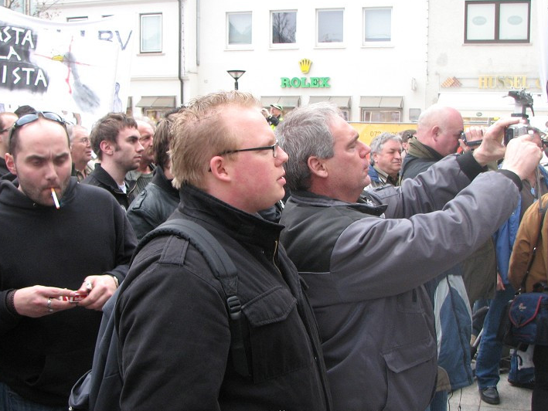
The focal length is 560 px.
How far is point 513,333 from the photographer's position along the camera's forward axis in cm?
343

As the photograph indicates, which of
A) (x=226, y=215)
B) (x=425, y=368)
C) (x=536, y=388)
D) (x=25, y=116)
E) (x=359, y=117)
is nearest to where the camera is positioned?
(x=226, y=215)

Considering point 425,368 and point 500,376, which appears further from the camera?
point 500,376

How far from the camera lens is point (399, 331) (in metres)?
1.98

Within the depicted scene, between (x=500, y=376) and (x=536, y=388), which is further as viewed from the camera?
(x=500, y=376)

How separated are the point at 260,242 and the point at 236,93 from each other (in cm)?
46

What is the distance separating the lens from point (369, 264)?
1.86 metres

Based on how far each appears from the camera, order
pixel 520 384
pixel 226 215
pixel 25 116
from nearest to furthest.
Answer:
pixel 226 215 → pixel 25 116 → pixel 520 384

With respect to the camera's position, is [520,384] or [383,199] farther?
[520,384]

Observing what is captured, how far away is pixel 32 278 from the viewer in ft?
7.54

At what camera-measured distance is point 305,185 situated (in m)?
2.15

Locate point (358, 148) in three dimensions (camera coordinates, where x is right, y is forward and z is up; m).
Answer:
(0.32, 2.15, 0.22)

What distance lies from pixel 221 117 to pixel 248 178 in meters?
0.19

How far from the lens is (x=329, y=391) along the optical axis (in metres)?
1.73

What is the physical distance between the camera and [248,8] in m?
23.4

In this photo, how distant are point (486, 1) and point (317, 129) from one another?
72.2 feet

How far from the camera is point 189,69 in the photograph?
78.2 feet

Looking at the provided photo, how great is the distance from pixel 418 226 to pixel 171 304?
91cm

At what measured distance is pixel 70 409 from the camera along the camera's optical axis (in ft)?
5.35

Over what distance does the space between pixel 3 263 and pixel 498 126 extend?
2.11m

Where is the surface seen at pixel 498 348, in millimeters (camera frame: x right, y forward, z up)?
(1798, 4596, -1143)

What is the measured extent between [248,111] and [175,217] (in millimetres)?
373

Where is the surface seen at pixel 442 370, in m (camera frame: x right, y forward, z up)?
(0.74, 2.50, -0.72)
